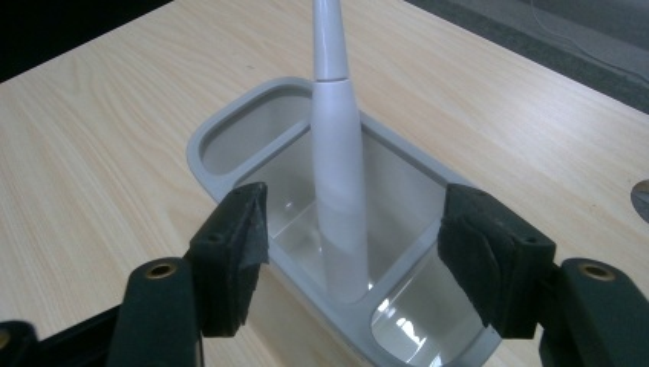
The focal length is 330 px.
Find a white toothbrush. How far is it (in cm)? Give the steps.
Pixel: (339, 176)
Edges: (313, 152), (362, 149)
Apparent size = √((362 − 313)² + (152 − 149)²) = 49 px
Physical size ≈ 2.2 cm
Depth = focal length × physical size / apparent size = 330 × 2.2 / 49 = 14.8 cm
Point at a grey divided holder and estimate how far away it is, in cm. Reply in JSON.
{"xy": [230, 130], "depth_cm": 16.9}
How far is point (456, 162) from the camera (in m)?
0.278
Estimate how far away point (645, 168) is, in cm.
26.5
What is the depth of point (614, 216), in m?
0.246
